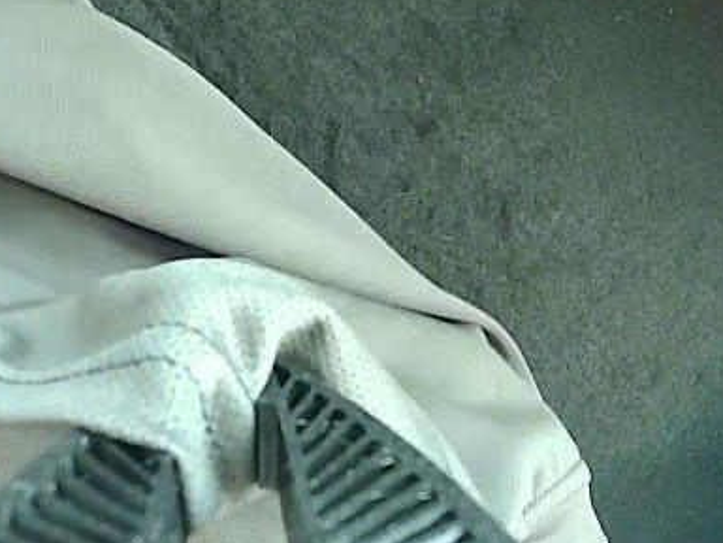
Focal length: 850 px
* **distance camera to point (192, 4):** 258 millimetres
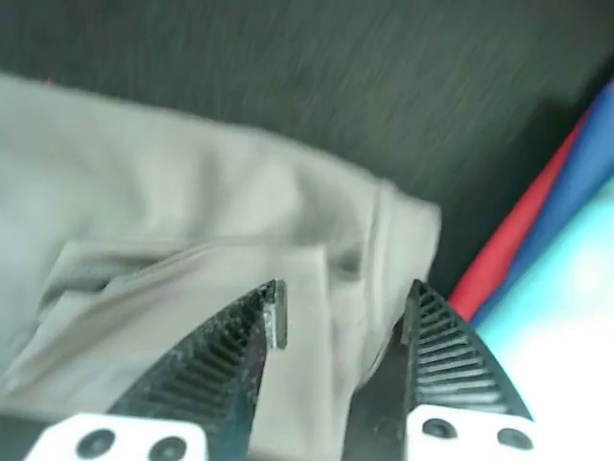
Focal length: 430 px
* **distance camera to point (252, 23):** 174 millimetres
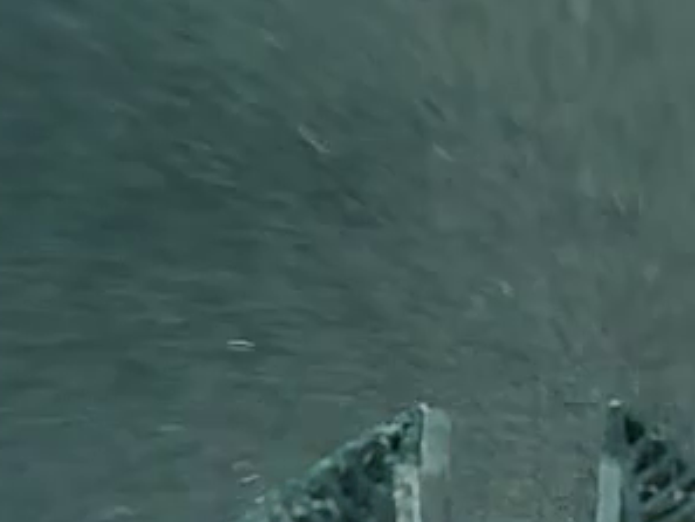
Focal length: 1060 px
* **distance camera to point (160, 97):** 164 millimetres
